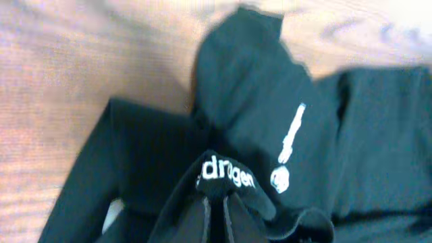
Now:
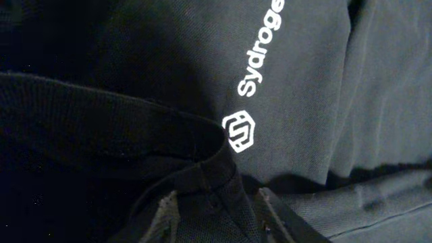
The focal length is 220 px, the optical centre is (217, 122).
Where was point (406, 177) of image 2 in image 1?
[396, 218]
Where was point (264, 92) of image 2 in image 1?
[293, 159]
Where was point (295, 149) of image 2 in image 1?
[312, 192]
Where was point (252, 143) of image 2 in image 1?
[288, 186]
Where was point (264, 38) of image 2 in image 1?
[292, 132]
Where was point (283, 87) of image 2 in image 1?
[302, 156]
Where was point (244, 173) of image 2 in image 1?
[283, 204]
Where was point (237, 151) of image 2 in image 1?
[279, 191]
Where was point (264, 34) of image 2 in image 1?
[291, 131]
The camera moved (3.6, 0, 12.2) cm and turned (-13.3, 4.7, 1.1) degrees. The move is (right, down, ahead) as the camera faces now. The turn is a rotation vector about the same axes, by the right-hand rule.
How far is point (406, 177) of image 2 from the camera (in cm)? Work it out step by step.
Same point in image 1: (396, 218)
Lens distortion: small
Corrected for the turn = (396, 218) rotated by (13.3, -4.7, -1.1) degrees = (359, 155)
Parallax in x = 359 - 406 = -47 px
Pixels from centre = 359 - 217 = 142 px
Depth = (focal length * move right - pixels from centre * move ahead) / parallax = (220 * 3.6 - 142 * 12.2) / (-47) = (792 - 1732.4) / (-47) = -940.4 / (-47) = 20.0 cm
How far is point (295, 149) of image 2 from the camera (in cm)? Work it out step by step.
Same point in image 1: (312, 192)
Lens distortion: small
Corrected for the turn = (312, 192) rotated by (13.3, -4.7, -1.1) degrees = (288, 136)
Parallax in y = 136 - 149 = -13 px
Pixels from centre = 136 - 122 = 14 px
Depth = (focal length * move down - pixels from centre * move ahead) / parallax = (220 * 0 - 14 * 12.2) / (-13) = (0 - 170.8) / (-13) = -170.8 / (-13) = 13.1 cm
